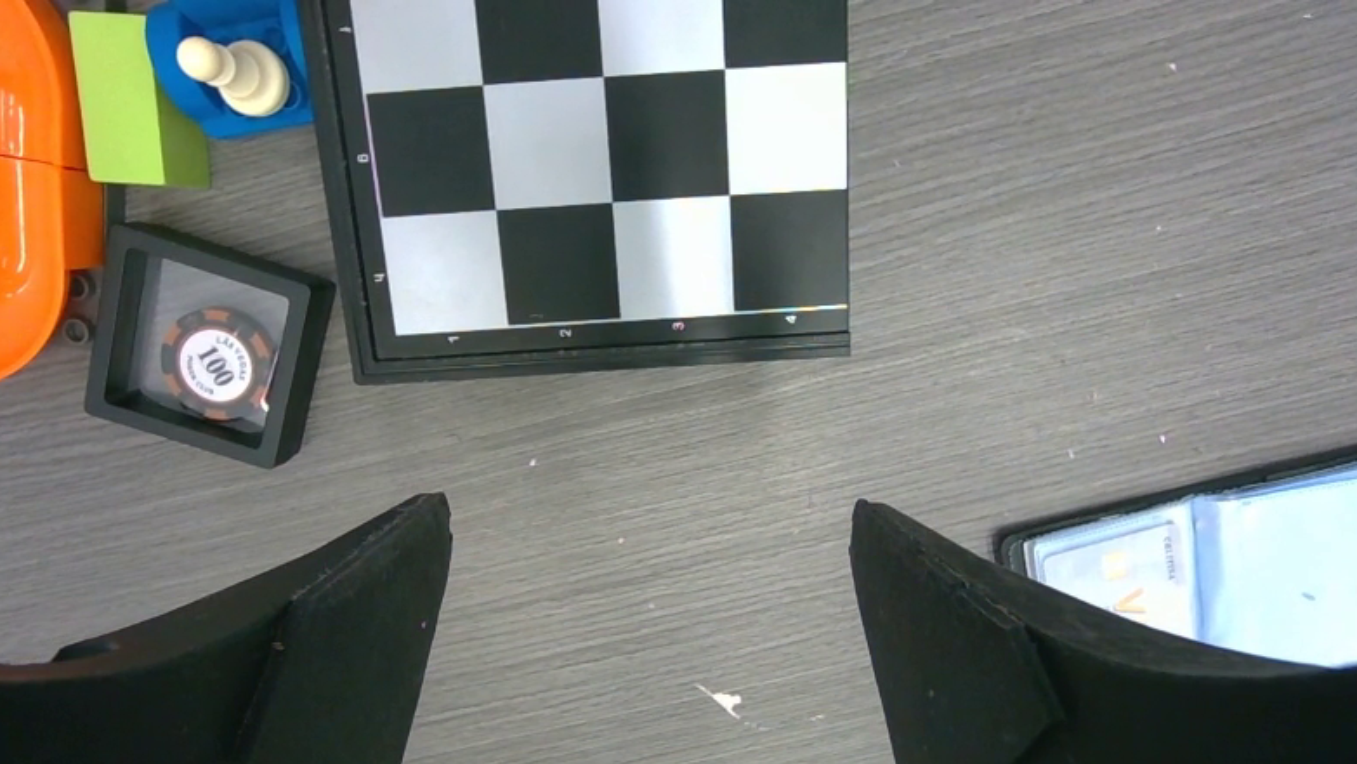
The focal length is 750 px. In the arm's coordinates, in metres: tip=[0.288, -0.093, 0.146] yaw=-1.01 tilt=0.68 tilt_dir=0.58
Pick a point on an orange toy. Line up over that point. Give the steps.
Orange toy: pixel (14, 200)
Spot straight below the gripper: (655, 399)
Gap right in the picture ~ -0.209 m
Gap up in the picture ~ 0.070 m
Picture right, in the arm's axes = (cos(yaw), sin(yaw)) = (cos(-1.01), sin(-1.01)) = (0.532, -0.847)
Picture up, in the arm's axes = (-sin(yaw), cos(yaw)) = (0.847, 0.532)
Move = gap right * picture right + gap up * picture up = -0.209 * (0.532, -0.847) + 0.070 * (0.847, 0.532) = (-0.052, 0.214) m
Target = tip + move = (0.288, -0.093) + (-0.052, 0.214) = (0.236, 0.121) m
Length of the move = sqrt((-0.052)**2 + 0.214**2) = 0.220 m
Lined up already (within 0.02 m)? 0.220 >= 0.02, so no
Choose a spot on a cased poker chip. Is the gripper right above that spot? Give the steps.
Cased poker chip: pixel (219, 351)
Spot straight below the gripper: (655, 399)
Gap right in the picture ~ -0.157 m
Gap up in the picture ~ 0.018 m
Picture right, in the arm's axes = (cos(yaw), sin(yaw)) = (cos(-1.01), sin(-1.01)) = (0.532, -0.847)
Picture up, in the arm's axes = (-sin(yaw), cos(yaw)) = (0.847, 0.532)
Move = gap right * picture right + gap up * picture up = -0.157 * (0.532, -0.847) + 0.018 * (0.847, 0.532) = (-0.068, 0.143) m
Target = tip + move = (0.288, -0.093) + (-0.068, 0.143) = (0.220, 0.050) m
Length of the move = sqrt((-0.068)**2 + 0.143**2) = 0.158 m
Lined up (within 0.02 m)? 0.158 >= 0.02, so no
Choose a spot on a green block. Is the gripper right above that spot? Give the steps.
Green block: pixel (148, 148)
Spot straight below the gripper: (655, 399)
Gap right in the picture ~ -0.163 m
Gap up in the picture ~ 0.086 m
Picture right, in the arm's axes = (cos(yaw), sin(yaw)) = (cos(-1.01), sin(-1.01)) = (0.532, -0.847)
Picture up, in the arm's axes = (-sin(yaw), cos(yaw)) = (0.847, 0.532)
Move = gap right * picture right + gap up * picture up = -0.163 * (0.532, -0.847) + 0.086 * (0.847, 0.532) = (-0.014, 0.184) m
Target = tip + move = (0.288, -0.093) + (-0.014, 0.184) = (0.274, 0.091) m
Length of the move = sqrt((-0.014)**2 + 0.184**2) = 0.185 m
Lined up (within 0.02 m)? 0.185 >= 0.02, so no
